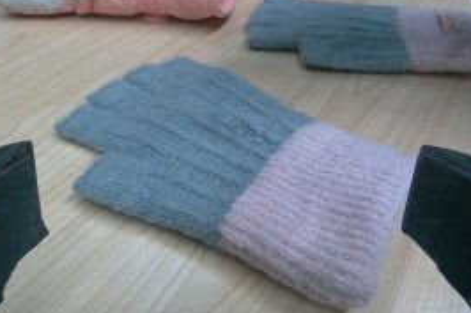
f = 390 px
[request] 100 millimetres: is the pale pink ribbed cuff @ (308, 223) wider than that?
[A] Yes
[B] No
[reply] B
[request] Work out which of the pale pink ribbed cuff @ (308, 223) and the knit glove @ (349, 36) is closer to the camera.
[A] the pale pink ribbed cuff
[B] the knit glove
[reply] A
